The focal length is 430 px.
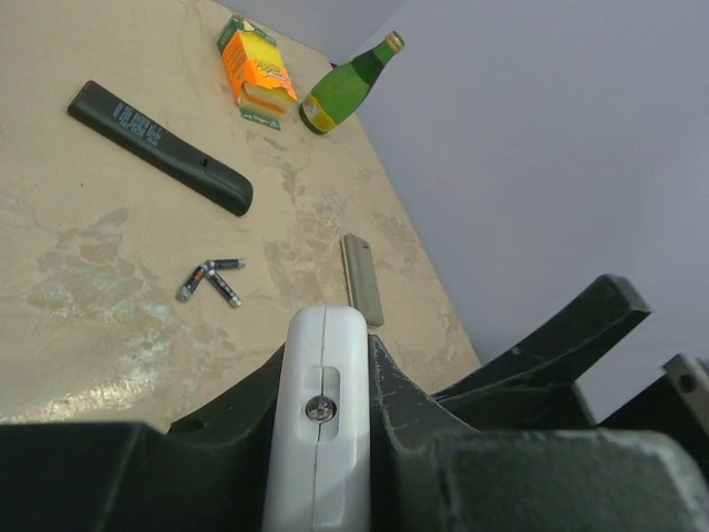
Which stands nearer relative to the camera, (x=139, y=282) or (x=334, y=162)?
(x=139, y=282)

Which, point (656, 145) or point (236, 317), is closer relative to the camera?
point (236, 317)

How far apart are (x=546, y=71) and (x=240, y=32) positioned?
1.554 feet

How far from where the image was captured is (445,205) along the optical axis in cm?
80.5

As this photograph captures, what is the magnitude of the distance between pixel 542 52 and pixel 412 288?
1.427ft

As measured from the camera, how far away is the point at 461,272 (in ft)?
2.62

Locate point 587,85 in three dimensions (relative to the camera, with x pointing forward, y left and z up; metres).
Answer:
(0.658, -0.348, 0.282)

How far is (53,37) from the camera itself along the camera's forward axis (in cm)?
39.8

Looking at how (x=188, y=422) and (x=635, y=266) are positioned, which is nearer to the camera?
(x=188, y=422)

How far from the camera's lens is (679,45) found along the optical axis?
0.59 m

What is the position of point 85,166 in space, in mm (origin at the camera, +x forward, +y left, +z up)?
(363, 234, 87)

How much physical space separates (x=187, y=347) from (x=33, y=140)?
0.20m

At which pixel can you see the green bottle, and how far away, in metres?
[349,94], 0.641 metres

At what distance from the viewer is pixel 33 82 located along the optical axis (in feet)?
1.19

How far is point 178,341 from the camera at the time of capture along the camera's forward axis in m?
0.36

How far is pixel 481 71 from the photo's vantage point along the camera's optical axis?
0.75 m

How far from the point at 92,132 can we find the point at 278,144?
252 mm

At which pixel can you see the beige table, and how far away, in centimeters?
(100, 277), 33.1 centimeters

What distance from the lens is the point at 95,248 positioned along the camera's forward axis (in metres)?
0.34
